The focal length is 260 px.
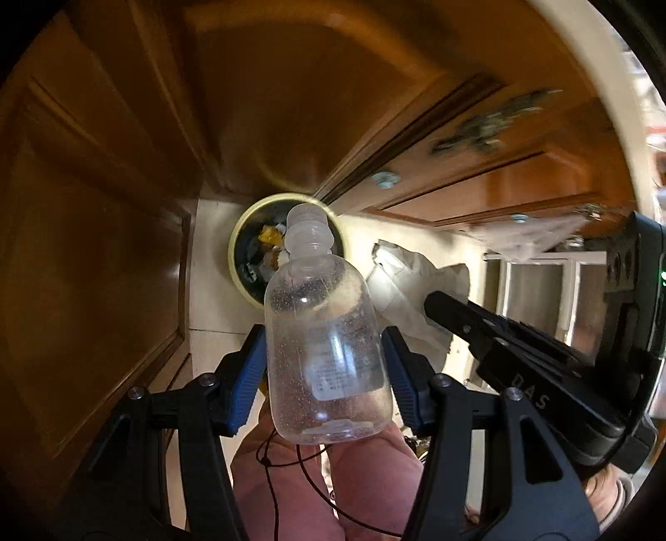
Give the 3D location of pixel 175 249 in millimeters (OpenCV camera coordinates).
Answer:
(-315, -27, 469)

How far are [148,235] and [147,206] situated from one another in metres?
0.047

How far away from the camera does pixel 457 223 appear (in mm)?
596

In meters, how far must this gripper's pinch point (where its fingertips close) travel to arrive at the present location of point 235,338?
0.626

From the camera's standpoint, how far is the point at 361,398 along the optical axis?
0.298ft

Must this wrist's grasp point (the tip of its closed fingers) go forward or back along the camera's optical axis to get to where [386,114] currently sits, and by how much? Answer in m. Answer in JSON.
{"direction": "forward", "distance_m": 0.056}

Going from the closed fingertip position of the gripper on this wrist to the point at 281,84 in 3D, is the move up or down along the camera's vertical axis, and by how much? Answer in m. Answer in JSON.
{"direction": "up", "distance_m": 0.169}

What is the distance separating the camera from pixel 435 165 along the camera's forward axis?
27.3 cm

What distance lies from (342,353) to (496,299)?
1.015 meters

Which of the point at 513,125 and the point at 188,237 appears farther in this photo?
the point at 188,237

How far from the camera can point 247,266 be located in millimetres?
646

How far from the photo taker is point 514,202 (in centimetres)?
36.2

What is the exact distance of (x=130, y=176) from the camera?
0.715ft

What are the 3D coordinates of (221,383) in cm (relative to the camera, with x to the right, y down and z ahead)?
(-3.5, 4.0, 7.4)

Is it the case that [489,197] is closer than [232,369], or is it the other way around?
[232,369]

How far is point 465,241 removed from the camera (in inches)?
33.50

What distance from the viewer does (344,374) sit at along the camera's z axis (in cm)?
9.3

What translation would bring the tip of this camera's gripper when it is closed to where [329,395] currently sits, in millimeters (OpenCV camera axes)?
(1, 16, -41)

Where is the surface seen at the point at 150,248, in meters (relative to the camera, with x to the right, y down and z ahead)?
(-0.271, -0.022, 0.326)

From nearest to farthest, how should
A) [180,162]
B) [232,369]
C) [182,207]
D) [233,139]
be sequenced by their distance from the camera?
[232,369]
[233,139]
[180,162]
[182,207]

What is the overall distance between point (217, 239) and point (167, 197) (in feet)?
0.960

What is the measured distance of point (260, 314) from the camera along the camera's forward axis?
69.5cm

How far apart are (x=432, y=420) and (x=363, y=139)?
0.809ft

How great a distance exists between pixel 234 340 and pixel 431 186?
2.041ft

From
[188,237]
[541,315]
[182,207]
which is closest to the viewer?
[182,207]

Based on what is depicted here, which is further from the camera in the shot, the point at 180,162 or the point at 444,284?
the point at 180,162

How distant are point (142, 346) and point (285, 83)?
1.257ft
